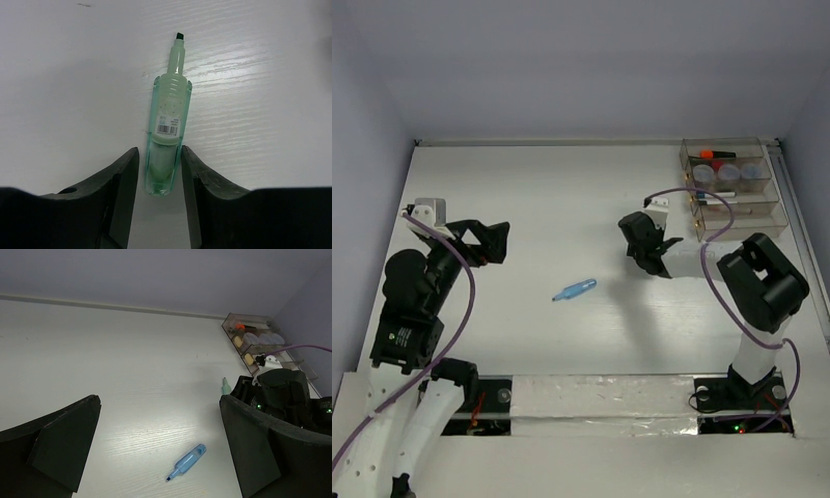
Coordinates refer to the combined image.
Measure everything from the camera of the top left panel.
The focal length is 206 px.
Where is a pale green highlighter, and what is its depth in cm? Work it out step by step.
Position in the image: (169, 117)
Opposite edges: (154, 194), (181, 34)
Apparent size = sqrt((181 - 154)**2 + (194 - 34)**2) = 162 px
Real size ~ 11.4 cm
Depth = focal length * real size / apparent size = 206 * 11.4 / 162 = 14.5 cm
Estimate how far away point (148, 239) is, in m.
0.150
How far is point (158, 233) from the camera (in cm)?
15.0
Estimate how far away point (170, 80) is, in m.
0.140
